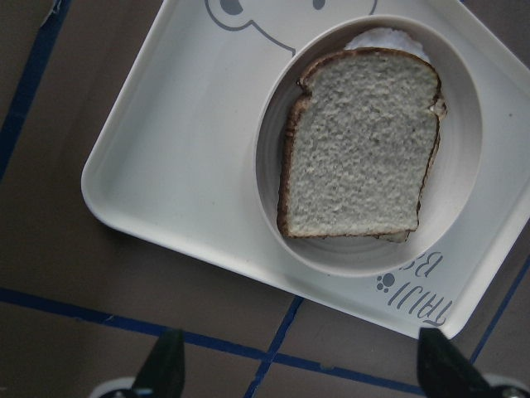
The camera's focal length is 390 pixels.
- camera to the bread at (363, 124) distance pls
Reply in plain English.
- The bread at (363, 124) sits 9.4 inches from the camera.
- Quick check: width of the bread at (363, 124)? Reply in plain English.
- The width across the bread at (363, 124) works out to 4.1 inches.
